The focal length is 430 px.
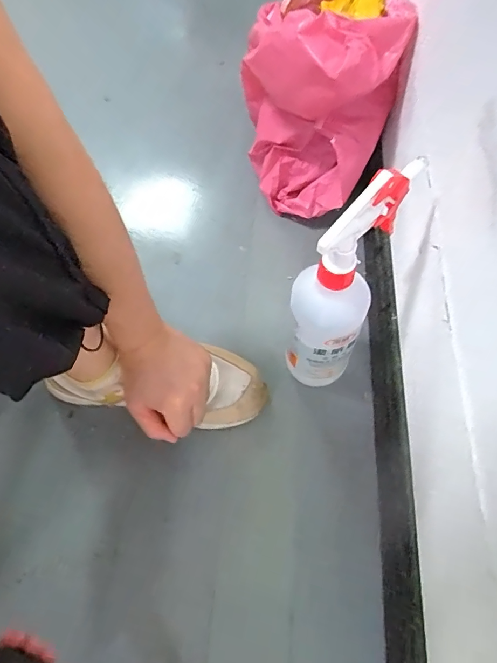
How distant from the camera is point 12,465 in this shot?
1.550 ft

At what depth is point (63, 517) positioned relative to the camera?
1.506ft

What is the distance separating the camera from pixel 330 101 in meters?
0.463

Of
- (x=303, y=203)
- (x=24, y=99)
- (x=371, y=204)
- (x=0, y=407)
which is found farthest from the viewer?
(x=303, y=203)

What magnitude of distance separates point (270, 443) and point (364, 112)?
412mm

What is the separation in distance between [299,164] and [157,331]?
347mm

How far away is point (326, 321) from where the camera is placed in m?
0.384

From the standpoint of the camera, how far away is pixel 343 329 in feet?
1.278

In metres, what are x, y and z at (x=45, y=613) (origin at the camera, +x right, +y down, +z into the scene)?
(-0.197, 0.273, 0.415)

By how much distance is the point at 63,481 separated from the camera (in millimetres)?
473

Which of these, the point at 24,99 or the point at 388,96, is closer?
the point at 24,99

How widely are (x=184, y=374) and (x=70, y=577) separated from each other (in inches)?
9.56

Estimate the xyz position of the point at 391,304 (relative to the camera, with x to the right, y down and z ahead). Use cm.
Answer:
(15.8, -3.0, 47.3)

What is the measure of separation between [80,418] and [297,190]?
42.1cm

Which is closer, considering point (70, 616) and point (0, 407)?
point (70, 616)

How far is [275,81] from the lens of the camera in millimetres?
513

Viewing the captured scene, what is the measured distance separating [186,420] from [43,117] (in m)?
0.278

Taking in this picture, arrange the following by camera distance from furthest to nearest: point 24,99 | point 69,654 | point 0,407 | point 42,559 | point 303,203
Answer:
point 303,203
point 0,407
point 42,559
point 69,654
point 24,99

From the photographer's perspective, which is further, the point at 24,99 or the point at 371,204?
the point at 371,204

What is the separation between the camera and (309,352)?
1.416 feet

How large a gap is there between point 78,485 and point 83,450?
0.038 m

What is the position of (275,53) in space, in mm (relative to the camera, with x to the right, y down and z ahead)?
(29, -305, 471)

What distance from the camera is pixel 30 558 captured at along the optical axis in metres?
0.440
